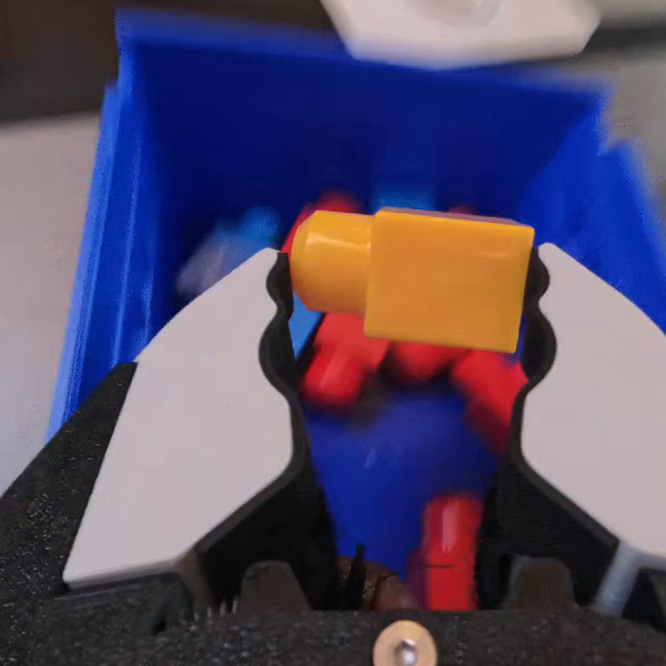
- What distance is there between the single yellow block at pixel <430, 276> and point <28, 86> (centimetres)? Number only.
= 29.0
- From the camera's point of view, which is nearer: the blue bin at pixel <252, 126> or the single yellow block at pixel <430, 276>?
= single yellow block
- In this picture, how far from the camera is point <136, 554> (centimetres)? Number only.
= 6.9
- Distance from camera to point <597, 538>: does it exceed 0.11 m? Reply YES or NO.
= NO
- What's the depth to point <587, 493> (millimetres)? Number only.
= 66
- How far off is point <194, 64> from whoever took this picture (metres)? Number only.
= 0.210
